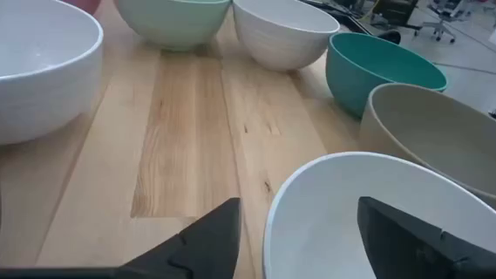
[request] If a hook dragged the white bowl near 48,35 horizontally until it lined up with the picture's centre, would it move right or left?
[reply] Right
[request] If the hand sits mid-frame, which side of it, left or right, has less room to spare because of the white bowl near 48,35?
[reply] Left
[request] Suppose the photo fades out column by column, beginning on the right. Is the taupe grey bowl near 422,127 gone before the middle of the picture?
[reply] Yes
